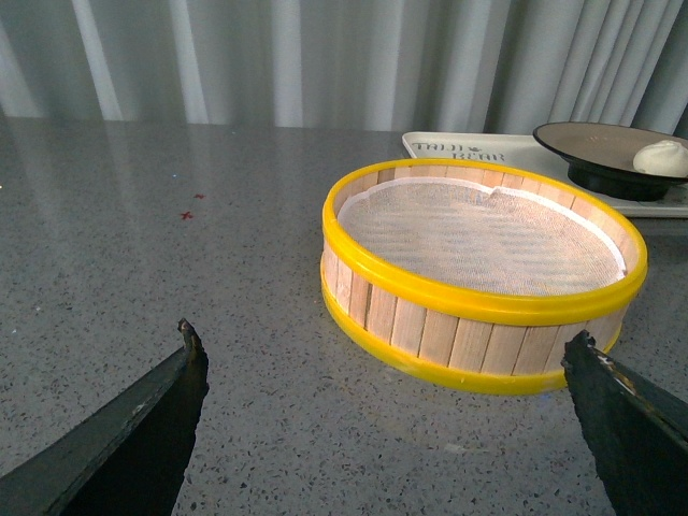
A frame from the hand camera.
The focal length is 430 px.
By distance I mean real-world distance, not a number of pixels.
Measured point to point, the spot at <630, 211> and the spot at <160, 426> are 21.2 inches apart.
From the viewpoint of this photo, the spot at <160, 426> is 3.0 inches away.
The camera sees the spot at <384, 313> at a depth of 9.7 inches.
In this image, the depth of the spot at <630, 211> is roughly 18.7 inches.
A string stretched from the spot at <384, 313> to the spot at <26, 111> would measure 29.3 inches.
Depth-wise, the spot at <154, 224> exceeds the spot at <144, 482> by 13.0 inches.
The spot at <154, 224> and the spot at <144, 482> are 14.5 inches apart.
